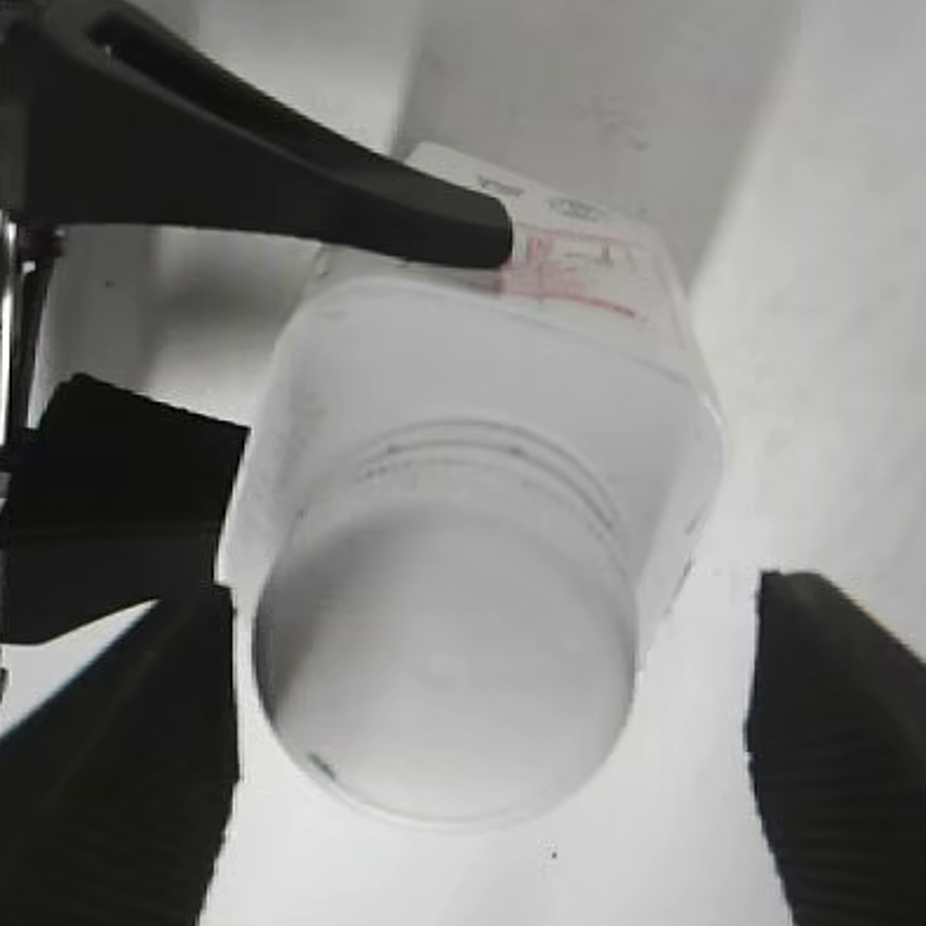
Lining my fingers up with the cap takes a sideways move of 5 millimeters left.
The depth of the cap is 117 millimeters.
